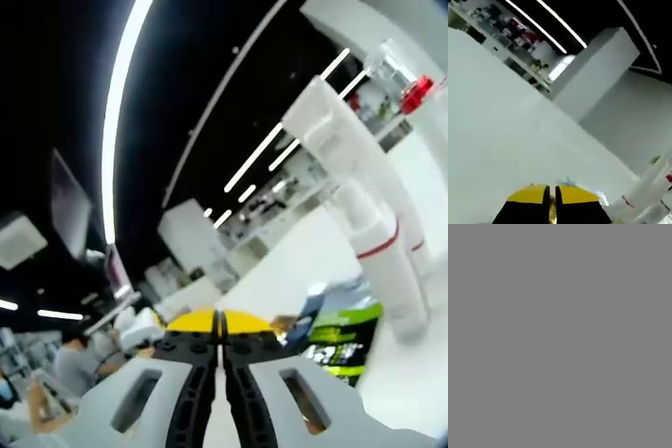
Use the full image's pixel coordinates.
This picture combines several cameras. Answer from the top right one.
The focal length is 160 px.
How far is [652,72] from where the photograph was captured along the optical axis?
308.4 centimetres

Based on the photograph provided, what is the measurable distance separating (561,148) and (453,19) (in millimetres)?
2477

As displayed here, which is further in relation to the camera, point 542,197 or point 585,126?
point 585,126

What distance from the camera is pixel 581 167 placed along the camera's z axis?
1.103ft

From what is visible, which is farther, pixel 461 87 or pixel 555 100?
pixel 555 100

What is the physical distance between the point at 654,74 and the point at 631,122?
4.219 ft

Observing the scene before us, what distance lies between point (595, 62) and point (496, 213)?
289.6 cm

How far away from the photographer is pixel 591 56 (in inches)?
106.14

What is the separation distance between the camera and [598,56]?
2709mm

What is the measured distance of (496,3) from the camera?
347.8 cm

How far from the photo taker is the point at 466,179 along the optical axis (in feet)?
0.319

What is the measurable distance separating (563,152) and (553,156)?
61mm

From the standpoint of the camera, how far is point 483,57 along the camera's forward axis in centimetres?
48.4

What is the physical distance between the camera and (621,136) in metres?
2.777

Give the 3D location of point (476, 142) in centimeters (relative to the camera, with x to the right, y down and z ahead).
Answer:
(-8.3, 3.1, 14.1)

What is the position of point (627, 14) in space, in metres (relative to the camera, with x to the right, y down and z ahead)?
(1.176, -1.630, 2.162)

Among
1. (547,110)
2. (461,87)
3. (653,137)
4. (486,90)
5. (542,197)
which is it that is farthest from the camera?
(653,137)
